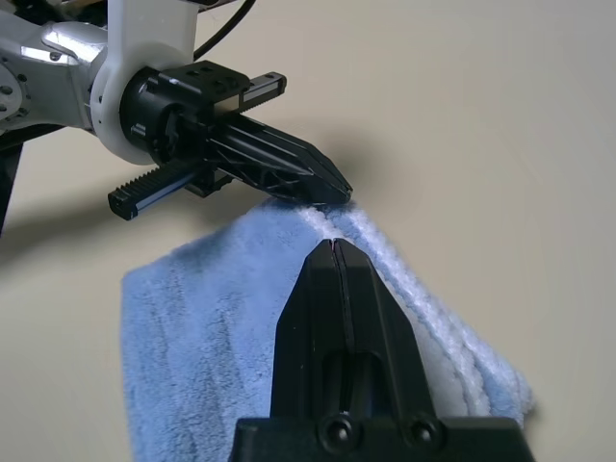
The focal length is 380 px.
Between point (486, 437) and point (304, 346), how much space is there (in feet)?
0.126

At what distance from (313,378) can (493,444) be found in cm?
3.4

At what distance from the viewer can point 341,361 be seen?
83 mm

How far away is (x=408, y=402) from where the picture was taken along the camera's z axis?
7.3 centimetres

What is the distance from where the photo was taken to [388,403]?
7.4cm

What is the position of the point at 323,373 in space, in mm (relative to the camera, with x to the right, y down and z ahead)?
(4, 30, 80)

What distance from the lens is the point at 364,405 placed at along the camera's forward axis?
84mm

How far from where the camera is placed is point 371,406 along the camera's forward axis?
8.2cm

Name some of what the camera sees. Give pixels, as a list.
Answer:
- white edging (423, 309)

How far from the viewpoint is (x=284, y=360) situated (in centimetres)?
8.2

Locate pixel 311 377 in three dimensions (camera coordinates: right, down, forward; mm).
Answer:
(2, 30, 78)

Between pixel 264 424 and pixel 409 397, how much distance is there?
29 mm

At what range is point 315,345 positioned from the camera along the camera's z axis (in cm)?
8.3

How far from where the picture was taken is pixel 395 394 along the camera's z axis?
74 millimetres
